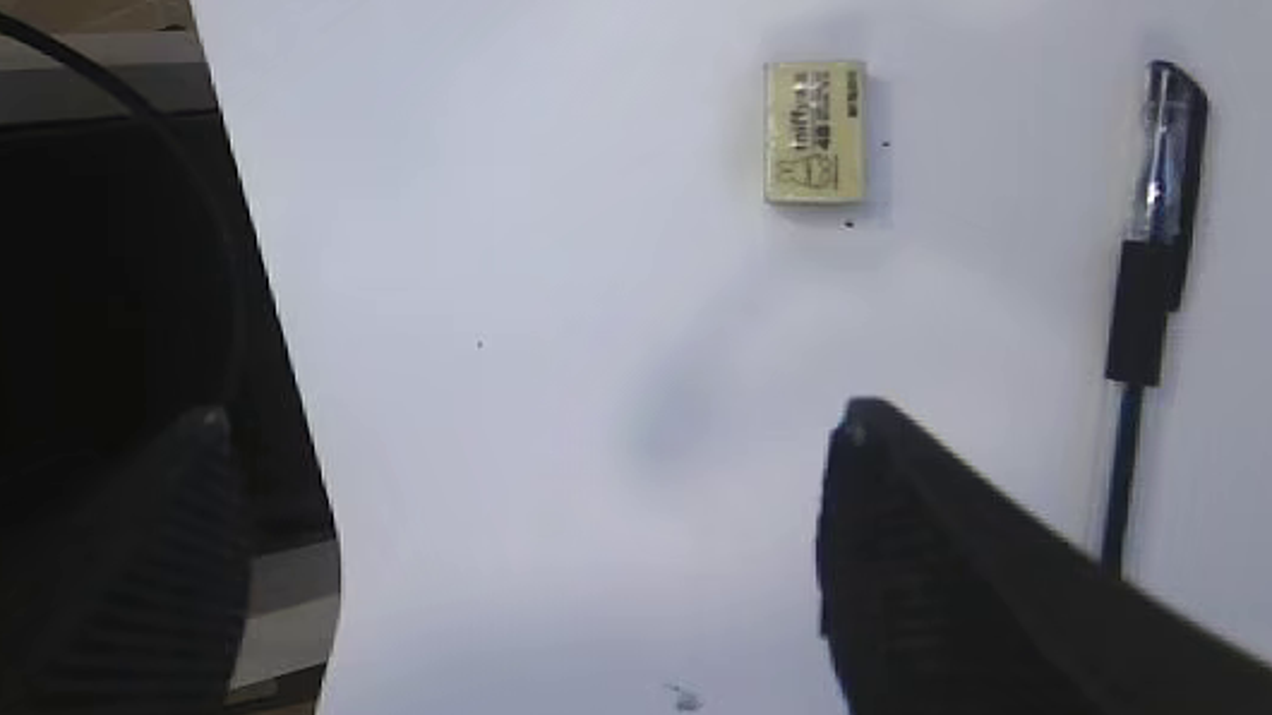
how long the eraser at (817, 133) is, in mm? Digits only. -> 32
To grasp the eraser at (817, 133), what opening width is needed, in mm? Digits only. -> 21
